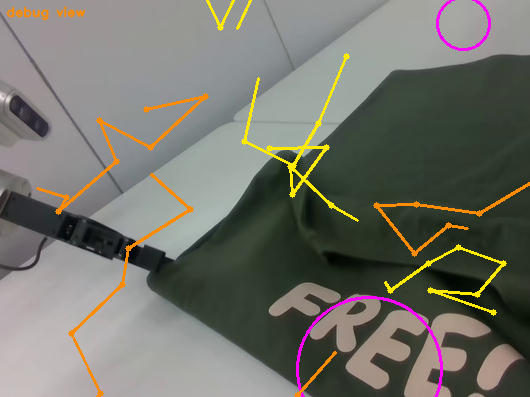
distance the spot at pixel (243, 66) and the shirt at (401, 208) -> 22 inches
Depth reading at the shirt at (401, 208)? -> 18 inches
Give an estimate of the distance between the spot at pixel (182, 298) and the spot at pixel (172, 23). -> 21 inches
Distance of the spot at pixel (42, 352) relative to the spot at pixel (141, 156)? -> 16 inches
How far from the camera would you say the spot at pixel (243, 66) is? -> 37 inches
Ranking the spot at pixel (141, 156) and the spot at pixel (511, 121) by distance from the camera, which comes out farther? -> the spot at pixel (141, 156)
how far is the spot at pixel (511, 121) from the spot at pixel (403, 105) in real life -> 6 inches
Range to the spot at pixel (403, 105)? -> 24 inches
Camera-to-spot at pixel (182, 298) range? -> 19 inches
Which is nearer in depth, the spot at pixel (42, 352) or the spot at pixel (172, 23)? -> the spot at pixel (42, 352)
